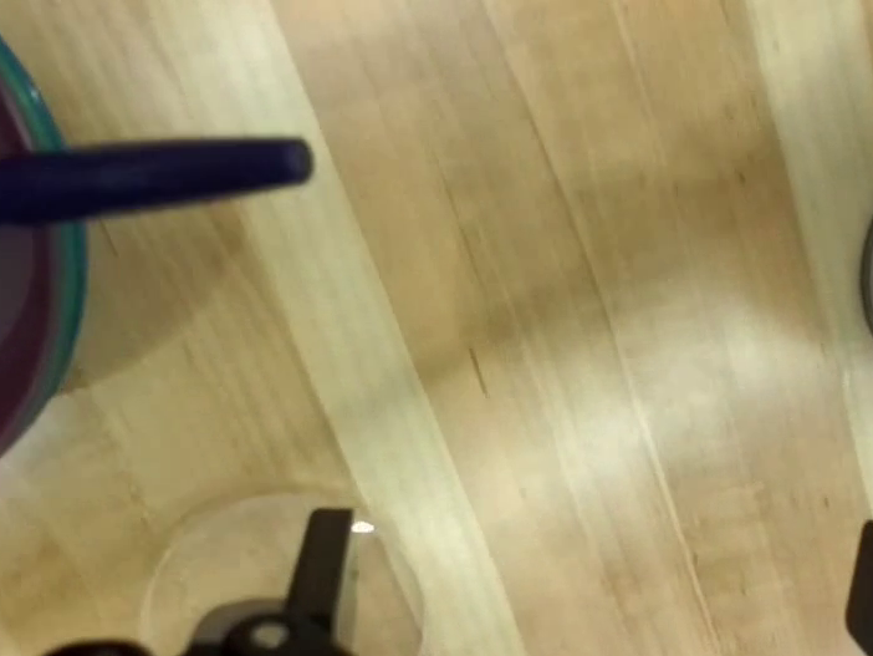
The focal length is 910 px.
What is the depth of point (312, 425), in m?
0.24
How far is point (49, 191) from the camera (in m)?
0.15
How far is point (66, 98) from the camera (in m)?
0.22
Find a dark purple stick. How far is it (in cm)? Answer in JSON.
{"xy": [49, 188], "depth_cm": 14.6}
